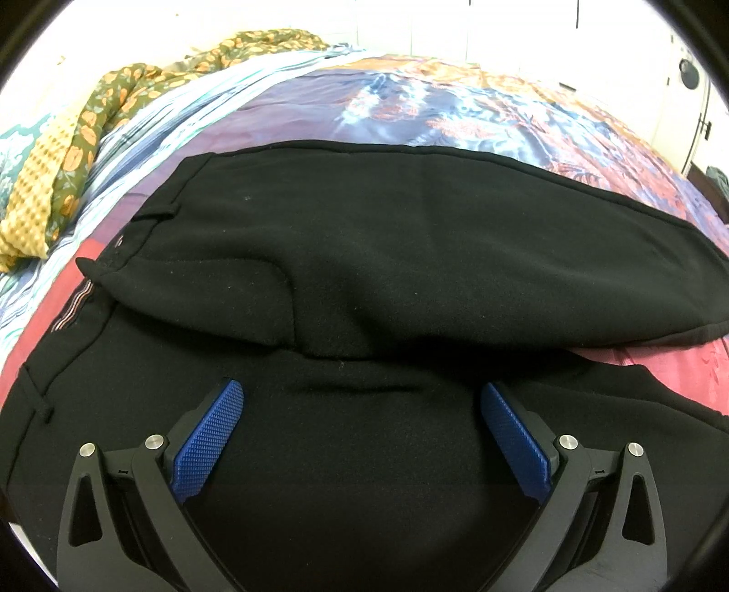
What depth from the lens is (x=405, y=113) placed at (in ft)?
0.947

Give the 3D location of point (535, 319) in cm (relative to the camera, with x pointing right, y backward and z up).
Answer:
(6.7, -9.3, -0.7)

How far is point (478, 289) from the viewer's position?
4.05 inches

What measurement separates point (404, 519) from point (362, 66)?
91.8 centimetres

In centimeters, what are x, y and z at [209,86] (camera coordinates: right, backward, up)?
(-30.3, -37.5, 43.0)

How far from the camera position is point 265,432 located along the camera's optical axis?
0.088m

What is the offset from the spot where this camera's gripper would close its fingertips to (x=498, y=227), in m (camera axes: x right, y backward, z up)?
(0.075, -0.007, 0.076)

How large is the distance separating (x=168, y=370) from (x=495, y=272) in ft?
0.489

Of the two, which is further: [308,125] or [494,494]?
[308,125]

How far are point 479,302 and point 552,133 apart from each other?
39.3cm

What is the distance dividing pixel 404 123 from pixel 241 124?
20.8 centimetres

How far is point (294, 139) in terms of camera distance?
0.789 feet

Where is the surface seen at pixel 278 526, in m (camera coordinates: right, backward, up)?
(-0.025, -0.063, -0.069)

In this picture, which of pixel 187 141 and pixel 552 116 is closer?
pixel 187 141

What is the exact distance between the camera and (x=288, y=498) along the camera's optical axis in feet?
0.231

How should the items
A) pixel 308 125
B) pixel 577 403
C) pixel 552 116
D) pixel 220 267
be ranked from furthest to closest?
pixel 552 116 → pixel 308 125 → pixel 220 267 → pixel 577 403

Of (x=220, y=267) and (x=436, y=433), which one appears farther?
(x=220, y=267)

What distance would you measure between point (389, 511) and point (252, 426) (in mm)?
56

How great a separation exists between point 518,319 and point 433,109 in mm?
344

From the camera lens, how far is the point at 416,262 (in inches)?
4.65

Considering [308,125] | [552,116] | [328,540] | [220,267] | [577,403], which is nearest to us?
[328,540]

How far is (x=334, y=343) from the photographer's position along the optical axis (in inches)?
4.09

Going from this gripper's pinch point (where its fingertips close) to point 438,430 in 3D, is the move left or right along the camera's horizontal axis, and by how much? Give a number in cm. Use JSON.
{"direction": "right", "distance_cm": 2.7}

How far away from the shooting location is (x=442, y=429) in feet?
0.292

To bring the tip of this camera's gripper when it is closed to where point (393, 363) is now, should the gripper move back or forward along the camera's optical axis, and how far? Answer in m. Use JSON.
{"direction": "back", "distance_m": 0.027}

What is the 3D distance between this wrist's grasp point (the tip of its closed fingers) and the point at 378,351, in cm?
3.3

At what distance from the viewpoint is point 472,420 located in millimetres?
91
